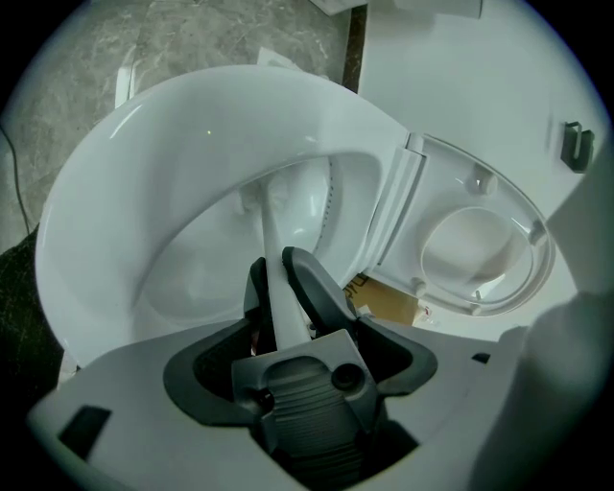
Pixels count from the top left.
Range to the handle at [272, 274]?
I'd estimate 4.4in.
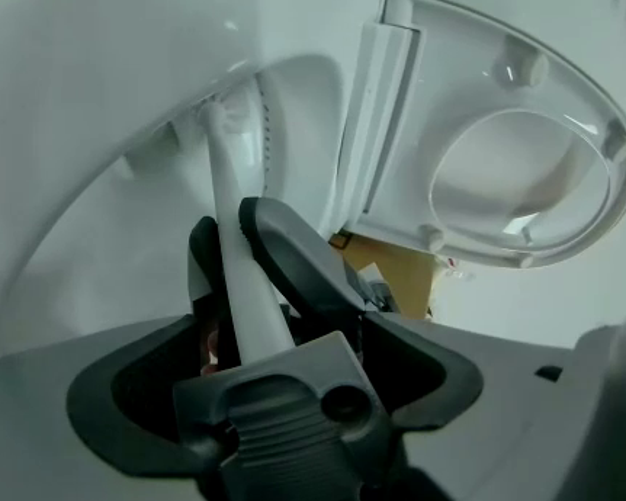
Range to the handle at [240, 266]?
I'd estimate 4.4in.
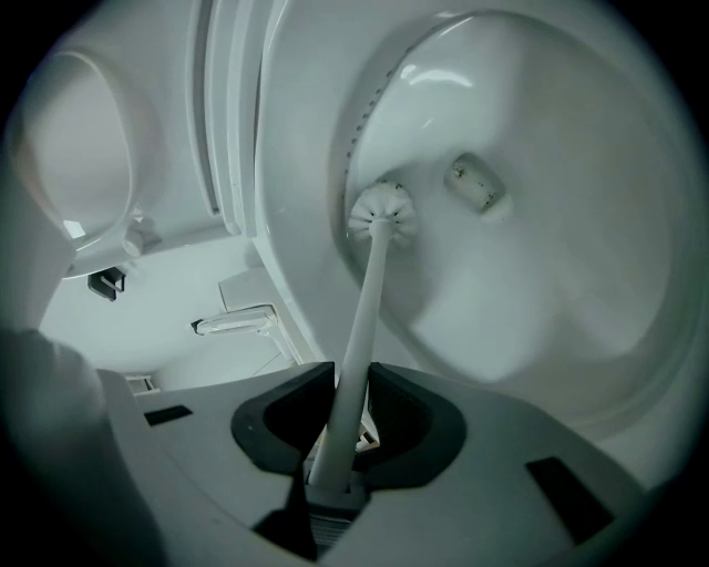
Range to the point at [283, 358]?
I'd estimate 101.7in.
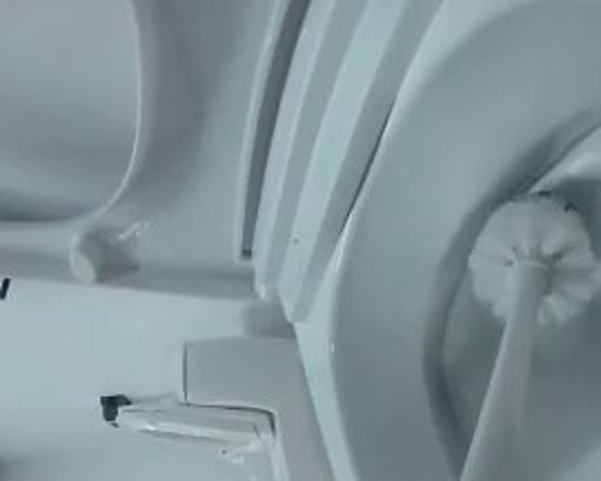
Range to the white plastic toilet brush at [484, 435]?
I'd estimate 3.5in.
